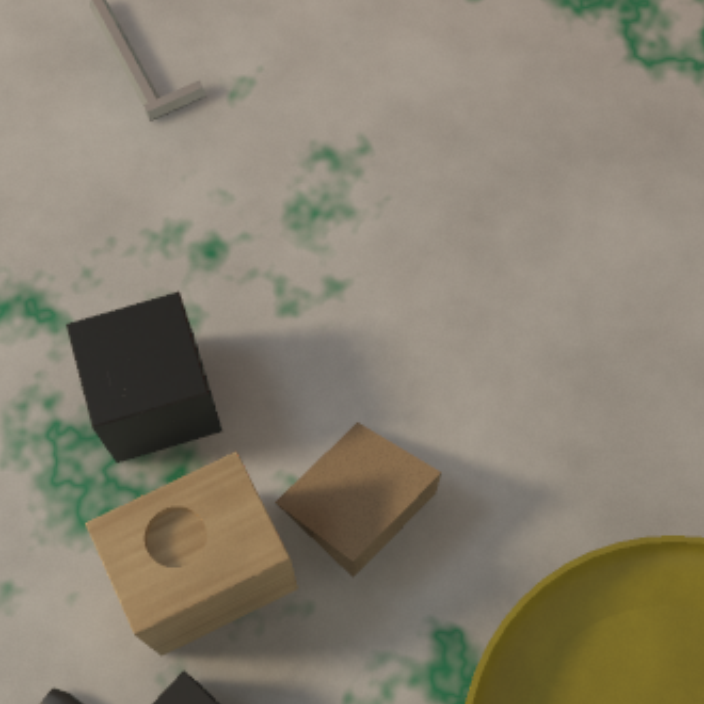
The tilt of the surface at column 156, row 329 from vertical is 90 deg.
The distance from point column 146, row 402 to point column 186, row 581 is 7.6cm.
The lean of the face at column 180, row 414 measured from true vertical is 0 deg.
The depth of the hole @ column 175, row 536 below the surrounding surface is 0.5cm.
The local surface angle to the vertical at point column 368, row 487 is 56 deg.
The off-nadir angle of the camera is 23 deg.
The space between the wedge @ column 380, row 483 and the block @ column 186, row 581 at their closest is 0.7cm.
